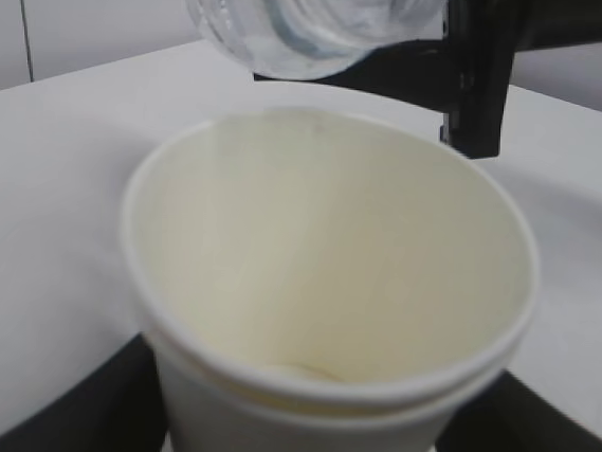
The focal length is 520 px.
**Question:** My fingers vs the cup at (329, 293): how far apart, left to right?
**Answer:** right by 0.6cm

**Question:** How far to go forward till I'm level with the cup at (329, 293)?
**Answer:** around 2.0cm

